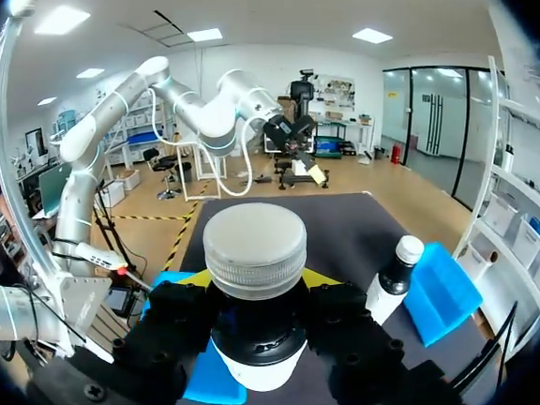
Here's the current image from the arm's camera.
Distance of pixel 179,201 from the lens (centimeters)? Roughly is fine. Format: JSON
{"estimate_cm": 234}

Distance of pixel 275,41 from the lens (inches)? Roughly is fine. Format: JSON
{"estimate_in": 127}

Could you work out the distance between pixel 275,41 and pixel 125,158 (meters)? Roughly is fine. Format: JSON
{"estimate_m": 3.87}

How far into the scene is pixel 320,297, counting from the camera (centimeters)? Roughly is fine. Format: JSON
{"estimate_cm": 7}

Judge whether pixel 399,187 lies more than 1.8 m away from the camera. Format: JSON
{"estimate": true}

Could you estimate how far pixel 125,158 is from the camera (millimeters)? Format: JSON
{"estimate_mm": 2855}

